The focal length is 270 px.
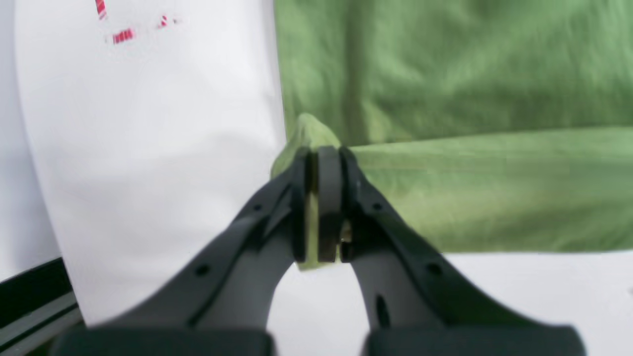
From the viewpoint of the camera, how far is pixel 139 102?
0.895 ft

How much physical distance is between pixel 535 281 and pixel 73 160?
46.1cm

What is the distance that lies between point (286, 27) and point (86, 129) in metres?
0.256

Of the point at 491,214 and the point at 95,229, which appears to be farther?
the point at 95,229

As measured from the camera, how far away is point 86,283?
0.326m

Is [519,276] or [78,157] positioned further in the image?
[78,157]

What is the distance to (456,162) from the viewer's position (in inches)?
7.04

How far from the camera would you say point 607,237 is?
0.555ft

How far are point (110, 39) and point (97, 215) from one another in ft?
0.632

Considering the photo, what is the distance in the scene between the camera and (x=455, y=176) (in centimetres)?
18.2

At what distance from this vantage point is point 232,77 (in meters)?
0.244

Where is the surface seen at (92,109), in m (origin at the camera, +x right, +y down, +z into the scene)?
(-0.248, -0.077, 0.288)

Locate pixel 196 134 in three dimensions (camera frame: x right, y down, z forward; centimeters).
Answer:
(-12.2, -4.5, 26.1)

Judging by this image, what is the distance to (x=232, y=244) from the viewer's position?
70 millimetres

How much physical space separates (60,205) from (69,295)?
32.12 inches

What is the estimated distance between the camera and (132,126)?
27.8cm

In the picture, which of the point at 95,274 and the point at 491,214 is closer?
the point at 491,214

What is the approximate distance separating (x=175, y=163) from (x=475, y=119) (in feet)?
0.880

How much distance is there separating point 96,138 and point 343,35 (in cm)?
28.7

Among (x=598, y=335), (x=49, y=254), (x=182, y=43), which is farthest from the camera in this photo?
(x=49, y=254)

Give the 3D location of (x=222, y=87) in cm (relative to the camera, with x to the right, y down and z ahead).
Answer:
(-9.1, -8.6, 24.8)

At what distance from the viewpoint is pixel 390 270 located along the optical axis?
0.072m

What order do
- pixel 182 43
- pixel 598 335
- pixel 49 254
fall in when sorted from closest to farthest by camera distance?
pixel 598 335, pixel 182 43, pixel 49 254
